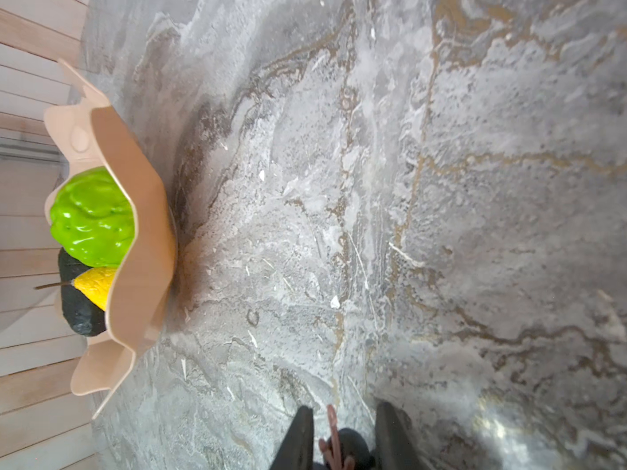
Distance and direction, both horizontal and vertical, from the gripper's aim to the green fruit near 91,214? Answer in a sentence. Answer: Translate 0.167 m to the left and 0.017 m up.
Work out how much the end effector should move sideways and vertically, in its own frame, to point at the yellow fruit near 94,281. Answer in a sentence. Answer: The in-plane displacement from the gripper axis to the yellow fruit near 94,281 amounts to 0.194 m to the left and 0.039 m down.
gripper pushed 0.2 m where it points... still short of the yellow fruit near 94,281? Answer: no
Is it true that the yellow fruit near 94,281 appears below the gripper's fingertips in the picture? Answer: No.
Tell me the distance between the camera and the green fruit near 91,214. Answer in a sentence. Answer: I'd say 0.202 m.
